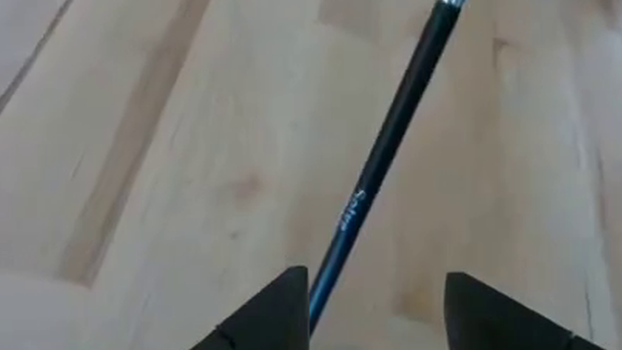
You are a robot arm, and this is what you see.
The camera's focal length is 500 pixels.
Operator: What's the distance from my viewpoint to the spot at pixel (437,10)?
Robot: Approx. 11 centimeters
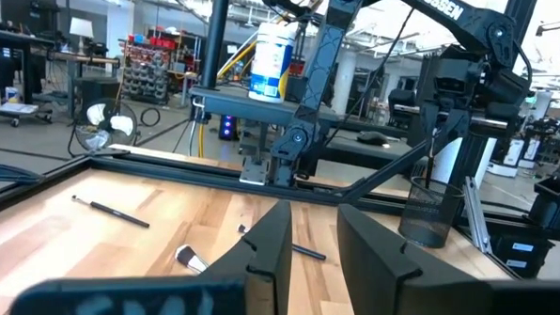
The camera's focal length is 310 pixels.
Operator: What's the distance from my viewpoint to the spot at pixel (344,30)?
Robot: Approx. 53 centimeters
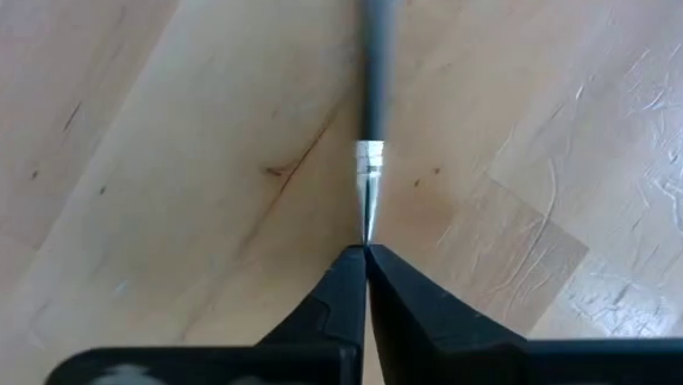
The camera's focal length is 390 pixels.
Operator: What's the distance from my viewpoint to the spot at pixel (655,228)?
Robot: Approx. 11 centimeters
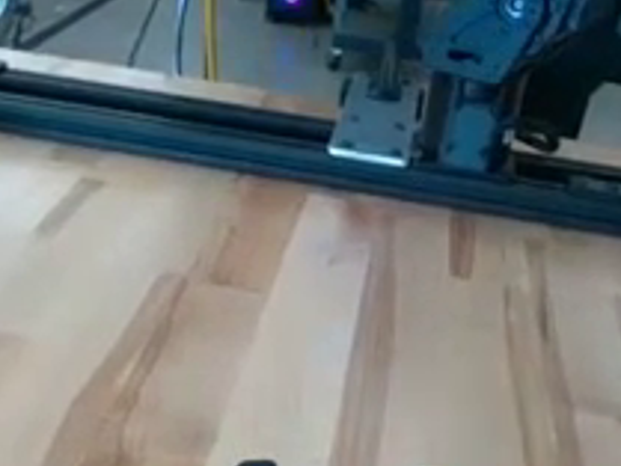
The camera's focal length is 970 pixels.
Operator: What's the distance from my viewpoint to the spot at pixel (307,322)?
Robot: Approx. 46 centimeters
